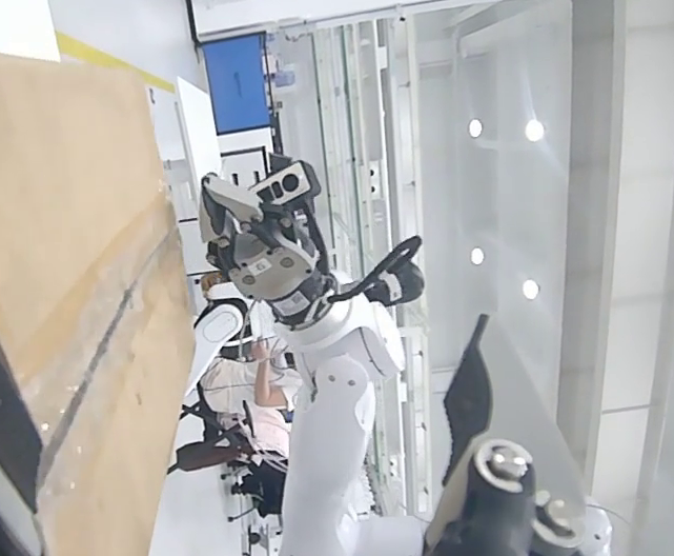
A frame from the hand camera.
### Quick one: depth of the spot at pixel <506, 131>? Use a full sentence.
The picture puts the spot at pixel <506, 131> at a depth of 5.77 m.

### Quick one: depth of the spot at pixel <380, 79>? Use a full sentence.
The picture puts the spot at pixel <380, 79> at a depth of 6.27 m.

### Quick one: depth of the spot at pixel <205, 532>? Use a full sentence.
The picture puts the spot at pixel <205, 532> at a depth of 3.59 m.

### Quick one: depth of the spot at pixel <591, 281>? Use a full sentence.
The picture puts the spot at pixel <591, 281> at a depth of 5.41 m.

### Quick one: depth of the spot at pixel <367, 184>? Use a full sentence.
The picture puts the spot at pixel <367, 184> at a depth of 6.64 m.

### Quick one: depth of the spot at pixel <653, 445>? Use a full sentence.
The picture puts the spot at pixel <653, 445> at a depth of 5.46 m.

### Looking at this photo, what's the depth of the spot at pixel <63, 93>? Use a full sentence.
The picture puts the spot at pixel <63, 93> at a depth of 0.21 m.

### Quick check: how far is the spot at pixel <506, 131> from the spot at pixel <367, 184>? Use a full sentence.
The spot at pixel <506, 131> and the spot at pixel <367, 184> are 1.66 m apart.

